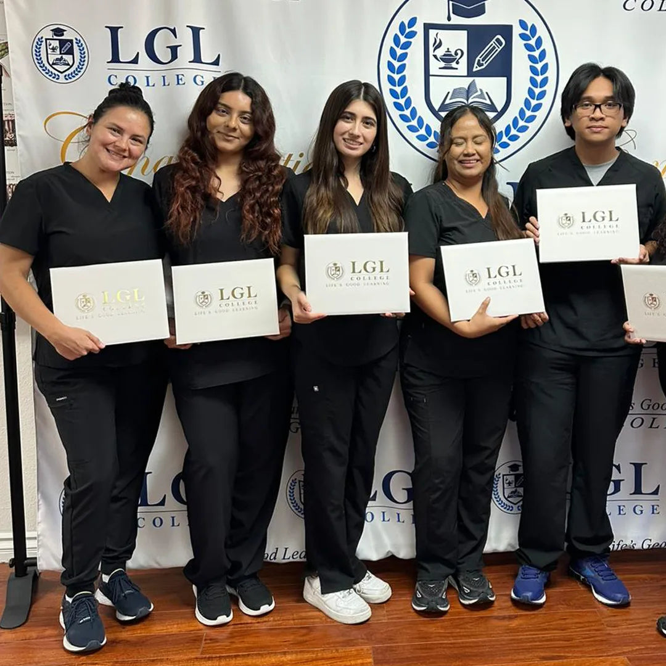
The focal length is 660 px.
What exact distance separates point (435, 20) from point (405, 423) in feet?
4.31

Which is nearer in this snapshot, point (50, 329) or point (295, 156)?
point (50, 329)

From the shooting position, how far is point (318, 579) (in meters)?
2.05

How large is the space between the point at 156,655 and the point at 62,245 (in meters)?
1.14

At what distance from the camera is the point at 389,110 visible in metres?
2.12

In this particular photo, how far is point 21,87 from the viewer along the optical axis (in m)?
1.97

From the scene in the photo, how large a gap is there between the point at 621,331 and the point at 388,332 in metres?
0.69

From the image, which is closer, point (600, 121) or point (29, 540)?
point (600, 121)

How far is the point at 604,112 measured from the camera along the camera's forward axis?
6.17ft

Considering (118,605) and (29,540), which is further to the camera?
(29,540)

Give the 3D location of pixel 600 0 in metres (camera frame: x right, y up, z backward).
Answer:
(0.86, 1.07, -2.13)

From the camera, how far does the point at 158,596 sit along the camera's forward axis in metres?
2.11

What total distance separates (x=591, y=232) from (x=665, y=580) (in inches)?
47.6

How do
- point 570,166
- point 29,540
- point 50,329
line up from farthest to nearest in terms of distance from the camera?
point 29,540
point 570,166
point 50,329

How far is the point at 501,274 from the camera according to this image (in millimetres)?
1817

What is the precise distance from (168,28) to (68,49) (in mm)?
304

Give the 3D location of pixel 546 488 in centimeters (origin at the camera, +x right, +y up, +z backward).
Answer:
(65, -48, -203)

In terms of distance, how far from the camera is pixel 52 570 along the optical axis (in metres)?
2.21

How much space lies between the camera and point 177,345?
1.79 m

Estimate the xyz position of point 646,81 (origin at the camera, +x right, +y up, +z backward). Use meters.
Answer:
(1.04, 0.83, -2.18)

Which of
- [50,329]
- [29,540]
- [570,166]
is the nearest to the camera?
[50,329]

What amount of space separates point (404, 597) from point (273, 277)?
111cm

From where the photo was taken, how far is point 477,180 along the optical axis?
1.93 meters
